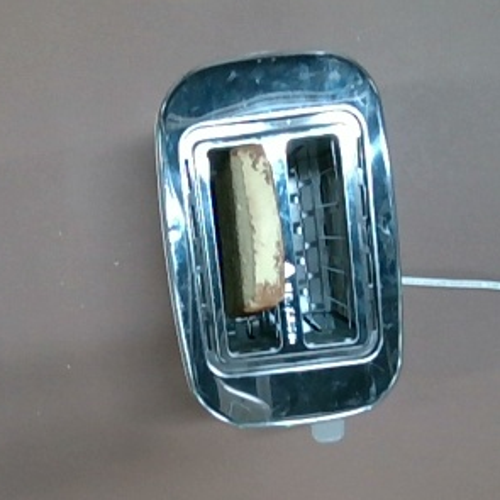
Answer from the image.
Which way should I push the toast to get it farther from the toaster: left or right, from the camera's view?
=> left
Sliding the toast straight sideways in the image until it meets the toaster, which direction would it travel: right or left?
=> right
